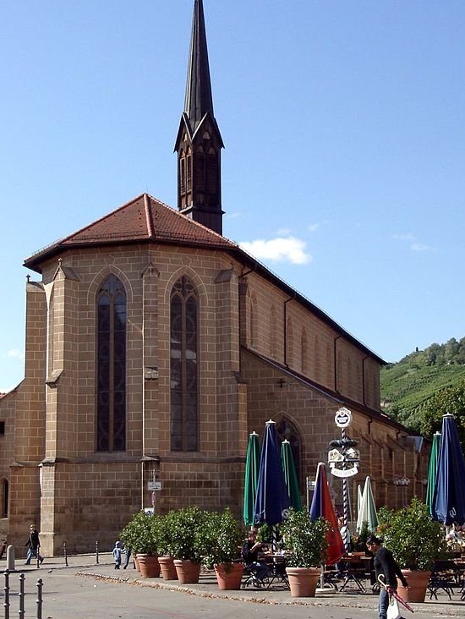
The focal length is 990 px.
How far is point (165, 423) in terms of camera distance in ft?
123

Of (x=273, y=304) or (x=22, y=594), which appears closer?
(x=22, y=594)

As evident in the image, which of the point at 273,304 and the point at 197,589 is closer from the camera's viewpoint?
the point at 197,589

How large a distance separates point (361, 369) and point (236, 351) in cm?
3279

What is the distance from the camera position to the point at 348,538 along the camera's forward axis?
24627mm

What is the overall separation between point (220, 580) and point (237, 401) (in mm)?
15464

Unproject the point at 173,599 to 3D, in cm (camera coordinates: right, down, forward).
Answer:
(-125, 620, 2134)

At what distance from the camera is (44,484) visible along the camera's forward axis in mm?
36779

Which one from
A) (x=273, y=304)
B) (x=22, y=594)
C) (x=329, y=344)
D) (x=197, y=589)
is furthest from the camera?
(x=329, y=344)

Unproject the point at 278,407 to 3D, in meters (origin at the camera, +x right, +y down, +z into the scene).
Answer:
(1.83, 3.87, 39.51)

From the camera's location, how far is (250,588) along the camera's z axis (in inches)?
926

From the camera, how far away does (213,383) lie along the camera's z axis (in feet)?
127

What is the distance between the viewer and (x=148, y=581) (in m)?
25.4

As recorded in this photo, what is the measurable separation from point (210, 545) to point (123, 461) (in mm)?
14594

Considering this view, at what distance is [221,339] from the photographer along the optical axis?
39.0 m

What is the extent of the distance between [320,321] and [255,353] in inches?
688

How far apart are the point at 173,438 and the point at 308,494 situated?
5.52m

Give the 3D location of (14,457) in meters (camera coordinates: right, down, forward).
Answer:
(-8.63, 5.88, 39.56)

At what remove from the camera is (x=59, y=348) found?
124 feet

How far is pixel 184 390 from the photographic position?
38447mm

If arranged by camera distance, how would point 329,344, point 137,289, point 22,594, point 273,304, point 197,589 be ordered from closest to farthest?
point 22,594 < point 197,589 < point 137,289 < point 273,304 < point 329,344

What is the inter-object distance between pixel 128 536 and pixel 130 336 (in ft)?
39.3

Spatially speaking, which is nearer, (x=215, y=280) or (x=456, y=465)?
(x=456, y=465)
